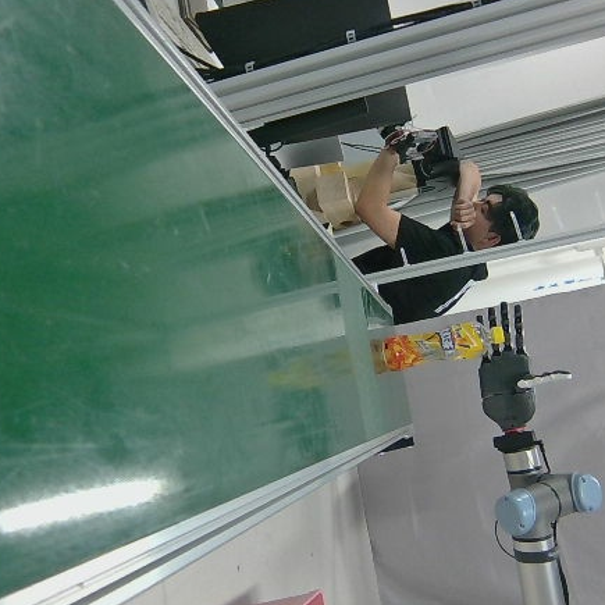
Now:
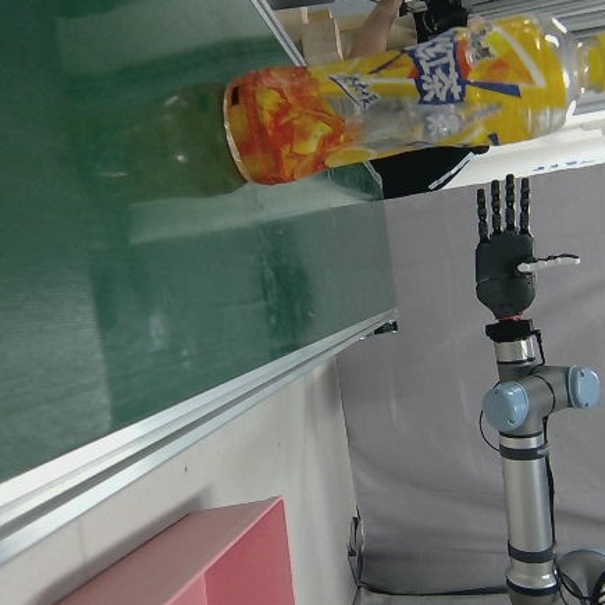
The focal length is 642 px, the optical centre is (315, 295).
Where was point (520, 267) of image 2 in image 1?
[520, 384]
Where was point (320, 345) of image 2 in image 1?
[352, 452]
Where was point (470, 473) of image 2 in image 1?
[493, 585]
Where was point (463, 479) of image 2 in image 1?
[486, 591]
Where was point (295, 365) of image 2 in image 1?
[336, 465]
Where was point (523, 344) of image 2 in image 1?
[529, 454]
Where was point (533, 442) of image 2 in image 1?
[544, 546]
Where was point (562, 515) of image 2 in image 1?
out of view
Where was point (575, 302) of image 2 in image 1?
[576, 414]
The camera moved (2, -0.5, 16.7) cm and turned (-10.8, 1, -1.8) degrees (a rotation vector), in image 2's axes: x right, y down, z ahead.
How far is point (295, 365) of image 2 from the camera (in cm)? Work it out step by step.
Same point in image 1: (336, 465)
Lens distortion: small
With the camera's turn undone = (336, 465) rotated by (10.8, -1, 1.8) degrees = (321, 341)
Shift in x = 321 - 295 = 26 px
Pixels from centre = 321 - 315 = 6 px
Depth = (focal length * move right - pixels from centre * move ahead) / shift = (642 * 2 - 6 * 16.7) / 26 = (1284 - 100.2) / 26 = 1183.8 / 26 = 45.5 cm
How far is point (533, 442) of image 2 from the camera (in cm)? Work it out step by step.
Same point in image 1: (544, 546)
Lens distortion: small
With the camera's turn undone = (544, 546) rotated by (10.8, -1, 1.8) degrees = (514, 420)
Shift in y = 420 - 442 = -22 px
Pixels from centre = 420 - 295 = 125 px
Depth = (focal length * move down - pixels from centre * move ahead) / shift = (642 * (-0.5) - 125 * 16.7) / (-22) = (-321 - 2087.5) / (-22) = -2408.5 / (-22) = 109.5 cm
